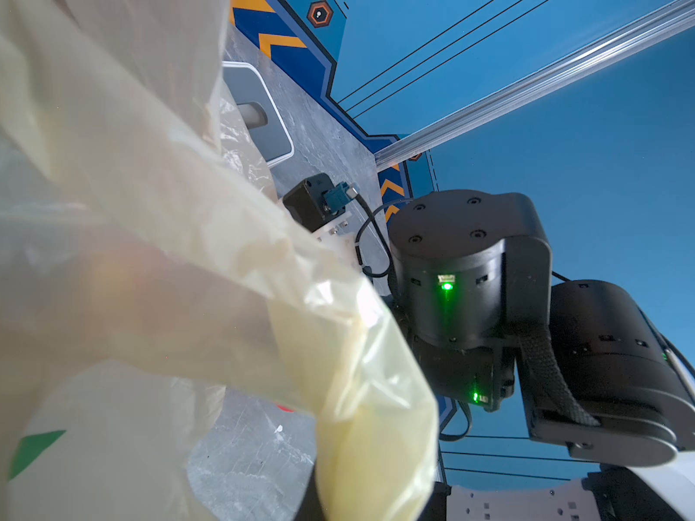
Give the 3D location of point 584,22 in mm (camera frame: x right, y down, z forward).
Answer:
(488, -459, 596)

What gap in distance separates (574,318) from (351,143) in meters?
0.691

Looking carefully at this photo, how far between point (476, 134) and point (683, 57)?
1.306ft

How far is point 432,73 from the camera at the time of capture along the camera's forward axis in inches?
26.33

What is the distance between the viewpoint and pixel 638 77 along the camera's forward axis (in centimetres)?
63.2

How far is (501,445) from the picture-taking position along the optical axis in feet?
2.267

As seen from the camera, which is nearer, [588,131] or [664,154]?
[664,154]

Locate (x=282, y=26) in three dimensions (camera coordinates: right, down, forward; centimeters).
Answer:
(-11.8, -39.6, 52.1)

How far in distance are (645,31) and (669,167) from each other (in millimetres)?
273

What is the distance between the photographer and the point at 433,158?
86.8cm

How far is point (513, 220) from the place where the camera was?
128 millimetres

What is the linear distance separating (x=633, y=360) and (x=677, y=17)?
0.846m

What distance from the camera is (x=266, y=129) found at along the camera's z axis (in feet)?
1.296

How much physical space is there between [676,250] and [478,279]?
74.3 cm

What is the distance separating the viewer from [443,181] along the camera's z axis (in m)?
0.842

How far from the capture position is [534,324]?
0.141 metres

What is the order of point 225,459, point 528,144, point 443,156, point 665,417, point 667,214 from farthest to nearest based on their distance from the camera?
point 443,156, point 528,144, point 667,214, point 225,459, point 665,417

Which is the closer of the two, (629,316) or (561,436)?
(561,436)

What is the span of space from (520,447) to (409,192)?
2.182 feet

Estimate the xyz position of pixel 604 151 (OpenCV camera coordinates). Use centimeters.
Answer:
(57.6, -22.9, 65.2)

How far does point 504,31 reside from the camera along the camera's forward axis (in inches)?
23.29

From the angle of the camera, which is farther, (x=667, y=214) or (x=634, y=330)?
(x=667, y=214)

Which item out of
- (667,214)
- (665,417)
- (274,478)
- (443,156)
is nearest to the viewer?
(665,417)
